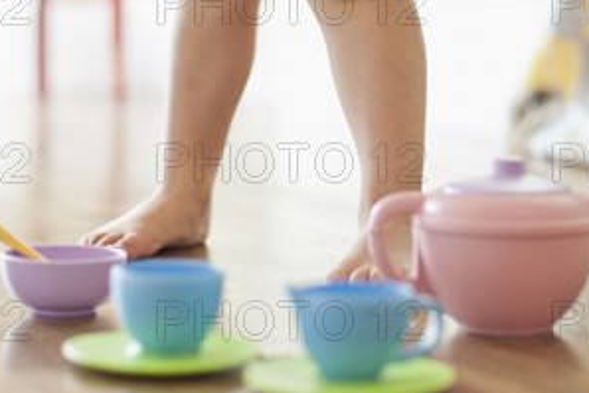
The distance from the camera to the blue toy cup near (364, 326) is 1.26 m.
In real life, the blue toy cup near (364, 326) is about 0.07 m long.
